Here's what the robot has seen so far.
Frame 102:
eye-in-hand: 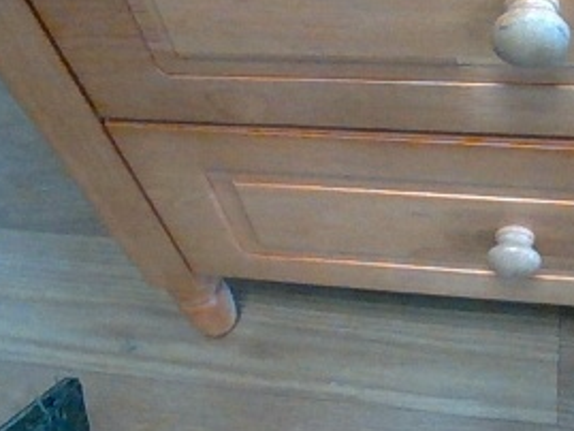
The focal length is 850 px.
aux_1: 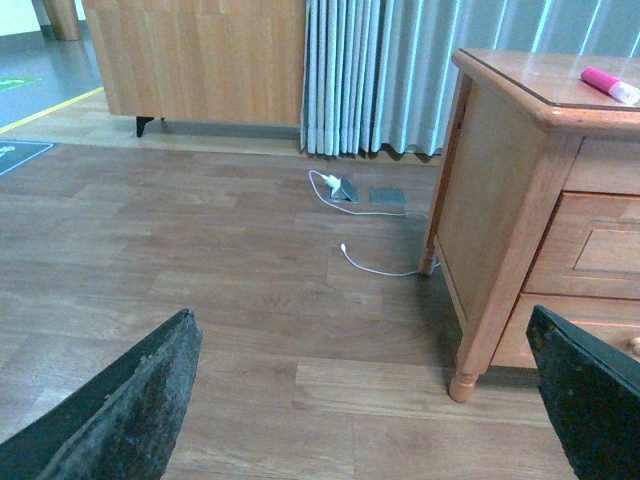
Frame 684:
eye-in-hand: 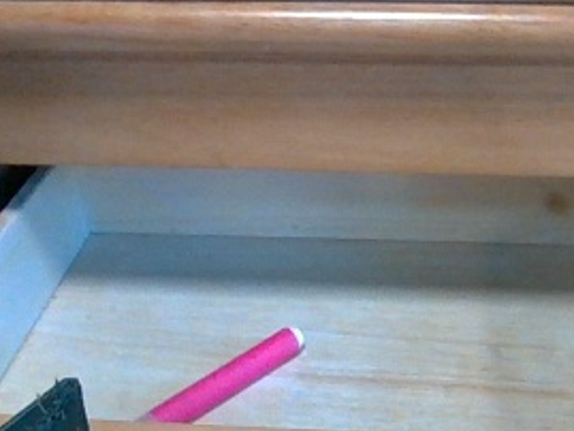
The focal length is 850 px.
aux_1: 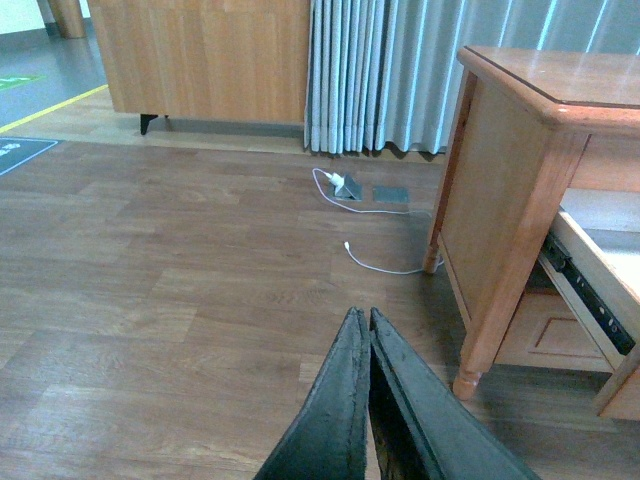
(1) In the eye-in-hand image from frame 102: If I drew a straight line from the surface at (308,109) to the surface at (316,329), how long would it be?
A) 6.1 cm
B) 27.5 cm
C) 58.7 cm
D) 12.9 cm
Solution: B) 27.5 cm
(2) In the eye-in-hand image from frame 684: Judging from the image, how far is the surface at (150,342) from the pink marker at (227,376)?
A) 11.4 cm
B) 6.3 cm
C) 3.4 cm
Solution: B) 6.3 cm
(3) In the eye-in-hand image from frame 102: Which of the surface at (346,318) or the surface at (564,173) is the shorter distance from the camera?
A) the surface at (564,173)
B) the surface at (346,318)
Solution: A) the surface at (564,173)
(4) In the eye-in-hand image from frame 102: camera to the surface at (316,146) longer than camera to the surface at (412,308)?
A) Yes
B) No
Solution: B) No
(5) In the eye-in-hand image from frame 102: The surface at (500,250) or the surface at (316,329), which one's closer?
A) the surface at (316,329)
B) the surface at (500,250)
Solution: B) the surface at (500,250)
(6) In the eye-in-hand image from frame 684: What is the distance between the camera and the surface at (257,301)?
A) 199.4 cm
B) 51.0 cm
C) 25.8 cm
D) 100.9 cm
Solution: B) 51.0 cm
